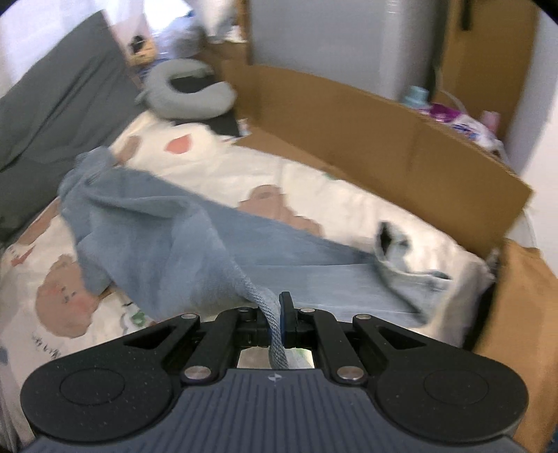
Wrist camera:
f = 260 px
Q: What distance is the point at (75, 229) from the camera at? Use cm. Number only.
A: 44.9
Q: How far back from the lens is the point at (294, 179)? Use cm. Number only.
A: 58.5
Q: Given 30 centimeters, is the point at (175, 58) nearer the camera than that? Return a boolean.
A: false
